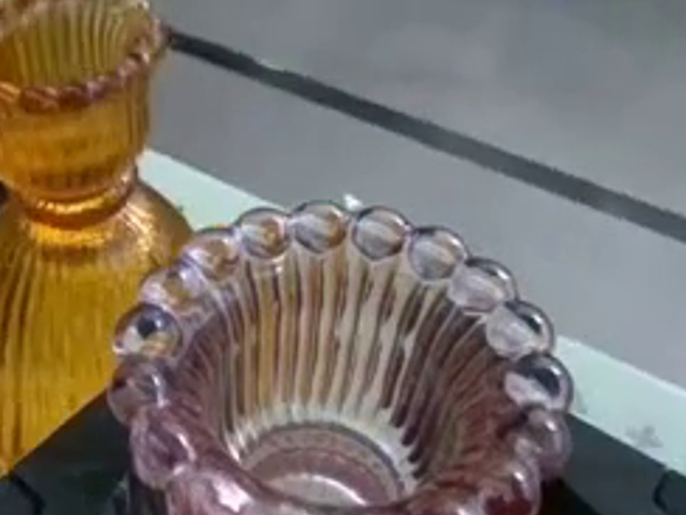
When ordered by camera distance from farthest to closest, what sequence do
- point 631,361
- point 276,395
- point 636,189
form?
1. point 636,189
2. point 631,361
3. point 276,395

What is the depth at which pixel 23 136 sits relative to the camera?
0.456 feet

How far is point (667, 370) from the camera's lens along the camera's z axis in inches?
59.28

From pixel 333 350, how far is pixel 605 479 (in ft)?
0.095

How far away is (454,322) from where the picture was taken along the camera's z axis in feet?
0.278

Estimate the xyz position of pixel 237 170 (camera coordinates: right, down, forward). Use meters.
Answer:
(-0.214, -0.174, 1.805)

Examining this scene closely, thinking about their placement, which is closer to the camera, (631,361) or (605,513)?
(605,513)

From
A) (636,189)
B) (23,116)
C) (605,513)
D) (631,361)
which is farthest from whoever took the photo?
(636,189)

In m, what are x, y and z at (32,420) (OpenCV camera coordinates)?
(-0.061, 0.032, 0.174)

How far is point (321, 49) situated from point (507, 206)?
64.8cm

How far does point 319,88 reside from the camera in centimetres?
202.2

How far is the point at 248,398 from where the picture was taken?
0.092 metres

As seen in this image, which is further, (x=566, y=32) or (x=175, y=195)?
(x=566, y=32)

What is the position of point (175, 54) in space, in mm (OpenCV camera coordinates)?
(-397, -477, 2105)

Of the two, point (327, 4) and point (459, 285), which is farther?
point (327, 4)

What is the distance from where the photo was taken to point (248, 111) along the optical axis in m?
1.950

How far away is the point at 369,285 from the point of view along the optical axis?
88mm

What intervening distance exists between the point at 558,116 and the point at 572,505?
1995 mm

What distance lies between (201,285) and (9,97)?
0.068m

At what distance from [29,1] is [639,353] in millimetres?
1490

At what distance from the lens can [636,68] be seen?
84.60 inches

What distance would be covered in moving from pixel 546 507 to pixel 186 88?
2000 mm

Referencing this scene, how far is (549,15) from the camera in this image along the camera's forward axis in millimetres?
2304
